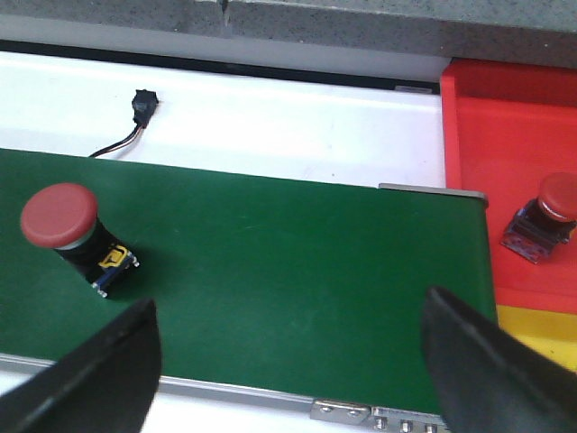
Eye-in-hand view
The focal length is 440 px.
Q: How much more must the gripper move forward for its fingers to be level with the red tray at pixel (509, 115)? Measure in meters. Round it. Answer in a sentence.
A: Counting only the direction the gripper points, the red tray at pixel (509, 115) is ahead of the jaw tips by 0.36 meters.
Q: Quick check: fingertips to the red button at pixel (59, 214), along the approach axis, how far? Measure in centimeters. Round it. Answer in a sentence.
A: Only counting the approach direction, the red button at pixel (59, 214) is forward of the fingertip plane by 12 centimeters.
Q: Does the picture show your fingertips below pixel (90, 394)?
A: No.
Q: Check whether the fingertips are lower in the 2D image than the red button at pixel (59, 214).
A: Yes.
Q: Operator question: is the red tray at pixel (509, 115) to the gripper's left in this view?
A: No
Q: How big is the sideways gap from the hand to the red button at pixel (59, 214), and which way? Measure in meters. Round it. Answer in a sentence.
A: The TCP must translate sideways to align with the red button at pixel (59, 214), by 0.12 meters to the left.
